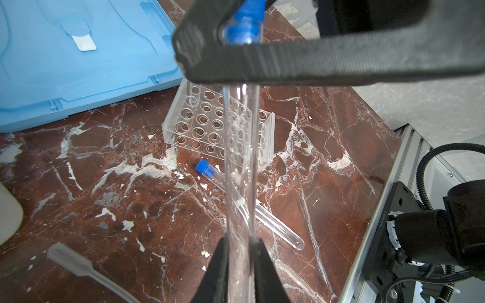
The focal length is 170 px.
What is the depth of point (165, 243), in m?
0.171
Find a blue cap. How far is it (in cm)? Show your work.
Pixel: (204, 167)
Edge pixels: (198, 163), (213, 174)
Apparent size = sqrt((213 - 198)**2 + (174 - 163)**2) = 19 px
True size ~ 2.2 cm
Depth = focal length * true size / apparent size = 170 * 2.2 / 19 = 19.7 cm
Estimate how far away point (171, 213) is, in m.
0.183
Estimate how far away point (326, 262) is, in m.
0.220
